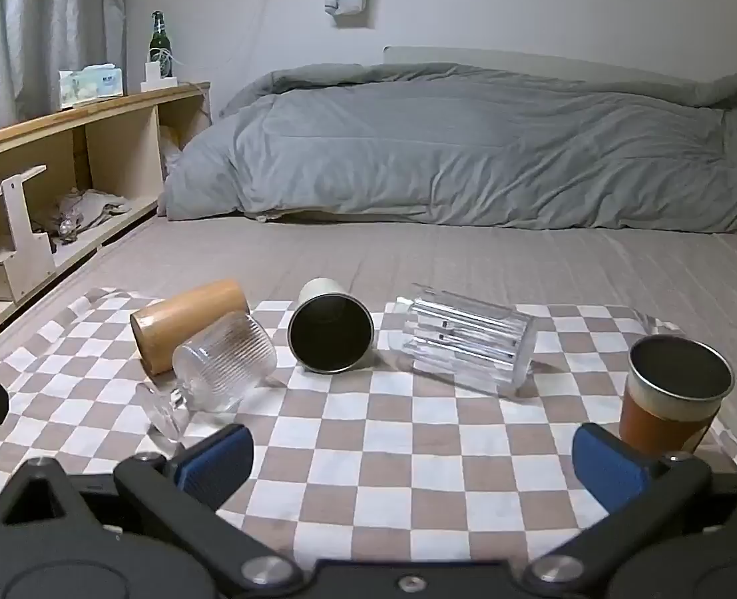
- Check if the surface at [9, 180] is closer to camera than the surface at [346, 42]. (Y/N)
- Y
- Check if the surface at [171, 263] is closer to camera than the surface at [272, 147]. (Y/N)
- Y
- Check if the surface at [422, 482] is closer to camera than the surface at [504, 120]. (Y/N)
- Y
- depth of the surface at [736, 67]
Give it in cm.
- Its depth is about 119 centimeters.
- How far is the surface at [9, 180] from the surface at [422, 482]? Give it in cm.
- roughly 79 centimeters
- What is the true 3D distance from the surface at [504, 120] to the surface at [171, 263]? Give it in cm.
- I'd say 86 centimeters.
